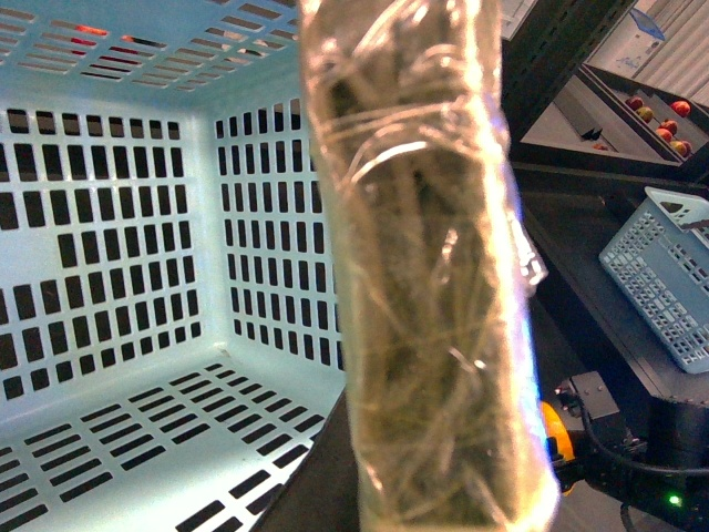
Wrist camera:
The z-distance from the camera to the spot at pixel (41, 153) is 25 centimeters.
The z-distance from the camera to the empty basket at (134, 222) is 30 centimeters.
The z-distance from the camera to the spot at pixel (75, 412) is 27 centimeters.
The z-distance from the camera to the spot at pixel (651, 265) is 93 centimeters.
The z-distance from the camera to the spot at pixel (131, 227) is 30 centimeters.
